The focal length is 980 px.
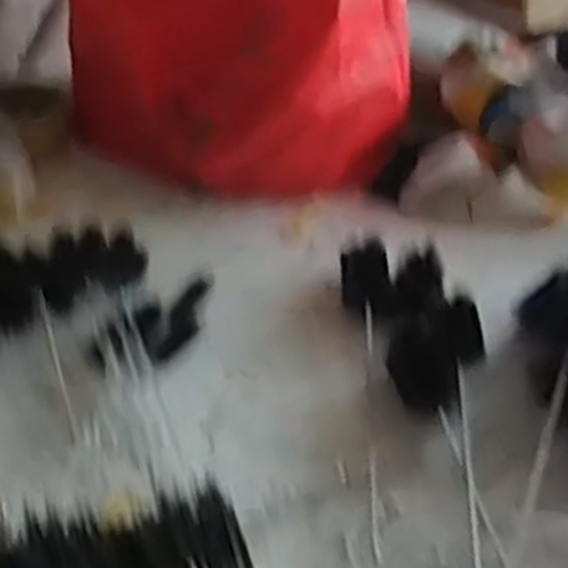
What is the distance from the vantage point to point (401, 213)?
80.0cm

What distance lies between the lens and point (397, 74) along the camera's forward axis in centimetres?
79.8

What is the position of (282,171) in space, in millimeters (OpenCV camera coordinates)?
(-2, -90, 778)

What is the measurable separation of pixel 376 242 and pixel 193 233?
142mm

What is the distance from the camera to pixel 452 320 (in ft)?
2.178

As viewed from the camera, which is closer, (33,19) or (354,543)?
(354,543)

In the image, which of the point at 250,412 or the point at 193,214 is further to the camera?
the point at 193,214

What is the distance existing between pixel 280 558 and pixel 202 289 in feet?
0.698

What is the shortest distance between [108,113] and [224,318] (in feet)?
0.721

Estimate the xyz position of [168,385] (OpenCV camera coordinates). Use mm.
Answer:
(-72, 62, 613)

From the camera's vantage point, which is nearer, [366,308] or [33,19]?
[366,308]

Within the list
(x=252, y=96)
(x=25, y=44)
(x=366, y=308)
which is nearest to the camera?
(x=366, y=308)

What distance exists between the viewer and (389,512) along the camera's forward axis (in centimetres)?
54.6

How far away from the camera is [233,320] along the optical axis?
666 millimetres

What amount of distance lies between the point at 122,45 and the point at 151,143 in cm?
8.1

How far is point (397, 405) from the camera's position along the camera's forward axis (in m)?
0.606

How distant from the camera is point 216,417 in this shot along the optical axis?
1.970 ft

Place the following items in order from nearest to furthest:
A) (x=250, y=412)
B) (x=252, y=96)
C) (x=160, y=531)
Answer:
(x=160, y=531), (x=250, y=412), (x=252, y=96)

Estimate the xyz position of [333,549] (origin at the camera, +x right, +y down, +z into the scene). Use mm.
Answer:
(24, 136, 530)

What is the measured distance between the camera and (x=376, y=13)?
2.429 feet

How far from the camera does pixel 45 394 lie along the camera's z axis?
1.960ft

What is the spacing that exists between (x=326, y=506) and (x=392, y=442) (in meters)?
0.060

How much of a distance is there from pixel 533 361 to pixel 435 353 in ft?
0.193
